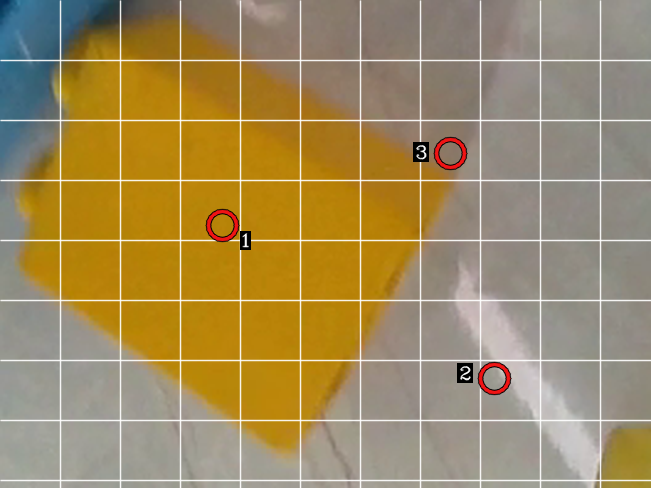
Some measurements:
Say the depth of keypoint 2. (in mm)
It's 112 millimetres away.
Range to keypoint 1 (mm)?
I'd say 98 millimetres.
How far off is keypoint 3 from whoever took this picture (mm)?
I'd say 104 millimetres.
